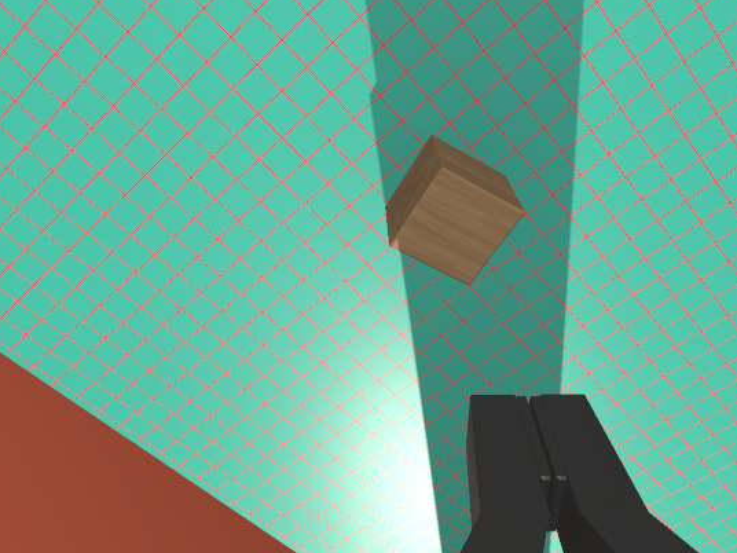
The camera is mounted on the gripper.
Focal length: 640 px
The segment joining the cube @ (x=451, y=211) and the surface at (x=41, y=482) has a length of 58.3 cm.
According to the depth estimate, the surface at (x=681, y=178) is 19.9 cm from the camera.
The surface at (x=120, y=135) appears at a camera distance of 18.7 cm.
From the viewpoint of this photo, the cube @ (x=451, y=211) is 17.3 cm away.
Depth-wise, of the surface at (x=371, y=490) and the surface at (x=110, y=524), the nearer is the surface at (x=371, y=490).
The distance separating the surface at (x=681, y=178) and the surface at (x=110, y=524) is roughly 62.5 cm.
